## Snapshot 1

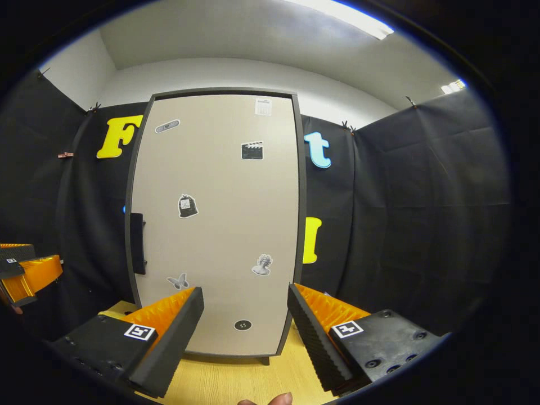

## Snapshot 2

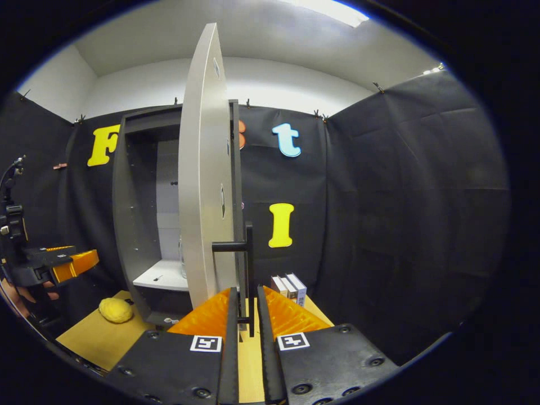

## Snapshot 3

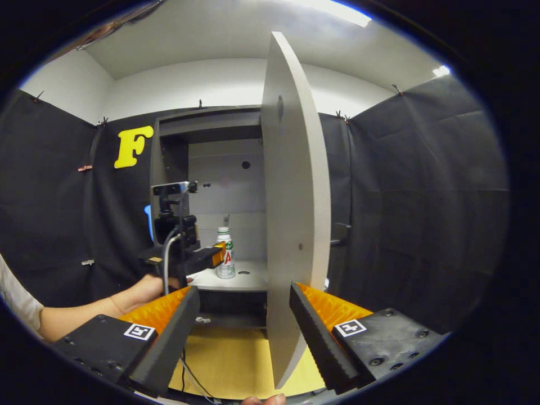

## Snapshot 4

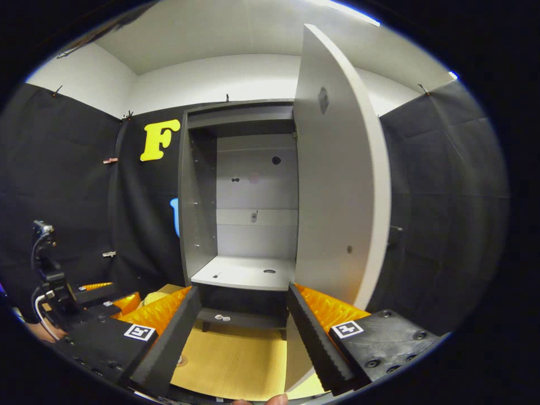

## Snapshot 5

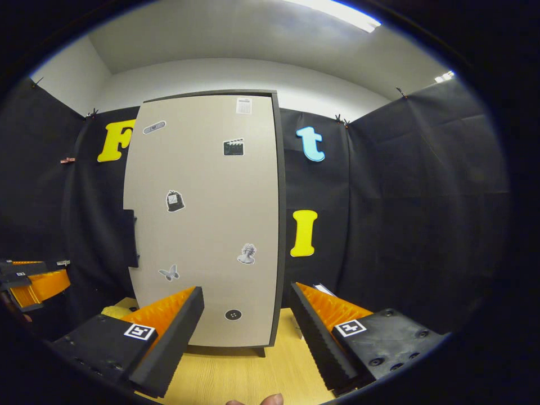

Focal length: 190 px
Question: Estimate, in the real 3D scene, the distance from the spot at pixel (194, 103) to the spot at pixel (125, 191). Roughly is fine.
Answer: 27 centimeters

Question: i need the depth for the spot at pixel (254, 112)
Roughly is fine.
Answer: 34 centimeters

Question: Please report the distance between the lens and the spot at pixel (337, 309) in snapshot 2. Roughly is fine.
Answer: 79 centimeters

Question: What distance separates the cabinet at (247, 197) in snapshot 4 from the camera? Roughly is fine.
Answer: 72 centimeters

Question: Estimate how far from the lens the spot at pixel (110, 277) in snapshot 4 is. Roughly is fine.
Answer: 73 centimeters

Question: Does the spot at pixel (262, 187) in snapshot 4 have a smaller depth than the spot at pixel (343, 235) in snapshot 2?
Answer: yes

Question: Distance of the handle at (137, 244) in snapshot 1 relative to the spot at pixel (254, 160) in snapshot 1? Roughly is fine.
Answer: 28 centimeters

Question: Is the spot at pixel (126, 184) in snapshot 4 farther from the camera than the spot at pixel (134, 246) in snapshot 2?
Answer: yes

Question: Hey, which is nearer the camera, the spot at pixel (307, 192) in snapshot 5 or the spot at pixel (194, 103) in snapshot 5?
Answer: the spot at pixel (194, 103) in snapshot 5

